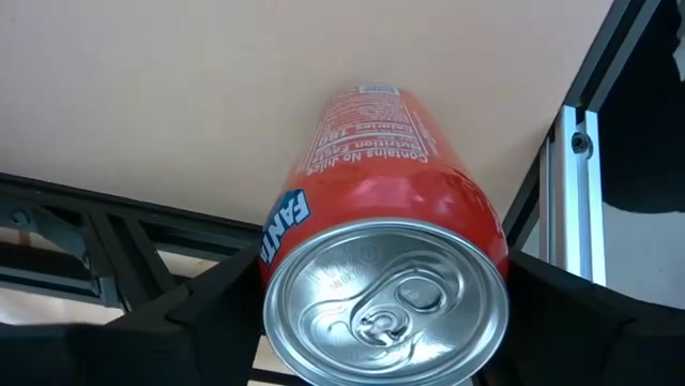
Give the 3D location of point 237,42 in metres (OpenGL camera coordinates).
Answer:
(-0.054, 0.077, -0.172)

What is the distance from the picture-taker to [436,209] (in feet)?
0.239

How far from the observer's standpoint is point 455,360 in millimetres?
84

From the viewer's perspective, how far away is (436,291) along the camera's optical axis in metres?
0.078

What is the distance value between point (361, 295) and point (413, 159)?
0.034 metres

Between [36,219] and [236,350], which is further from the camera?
[36,219]

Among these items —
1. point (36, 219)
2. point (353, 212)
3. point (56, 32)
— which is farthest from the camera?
point (36, 219)

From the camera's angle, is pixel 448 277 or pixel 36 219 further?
pixel 36 219

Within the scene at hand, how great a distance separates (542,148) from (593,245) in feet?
0.203

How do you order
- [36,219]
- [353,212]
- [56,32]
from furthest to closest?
[36,219], [56,32], [353,212]

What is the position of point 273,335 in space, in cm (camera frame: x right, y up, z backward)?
(-1.7, -3.2, -8.1)

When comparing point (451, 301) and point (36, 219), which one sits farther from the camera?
point (36, 219)

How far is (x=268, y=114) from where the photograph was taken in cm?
19.2

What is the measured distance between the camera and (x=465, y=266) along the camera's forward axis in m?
0.075

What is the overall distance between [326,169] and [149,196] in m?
0.182

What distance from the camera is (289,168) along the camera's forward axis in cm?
21.0

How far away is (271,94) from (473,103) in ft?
0.361

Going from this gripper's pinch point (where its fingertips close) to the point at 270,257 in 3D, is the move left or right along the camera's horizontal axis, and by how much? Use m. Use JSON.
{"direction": "left", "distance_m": 0.027}

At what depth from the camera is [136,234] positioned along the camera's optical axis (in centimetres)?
19.0

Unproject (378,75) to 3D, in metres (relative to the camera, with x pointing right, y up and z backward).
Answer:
(0.017, 0.063, -0.181)

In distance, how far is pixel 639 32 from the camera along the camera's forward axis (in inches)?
6.71

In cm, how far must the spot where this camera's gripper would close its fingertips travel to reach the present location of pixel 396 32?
11.8

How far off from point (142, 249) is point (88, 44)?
0.106m

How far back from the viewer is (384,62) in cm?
17.8

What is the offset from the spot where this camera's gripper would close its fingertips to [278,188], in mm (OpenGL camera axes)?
(-52, 24, -108)

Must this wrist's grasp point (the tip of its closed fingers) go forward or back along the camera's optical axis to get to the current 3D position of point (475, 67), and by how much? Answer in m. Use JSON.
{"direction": "forward", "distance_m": 0.069}

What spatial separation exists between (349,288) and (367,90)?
104 mm
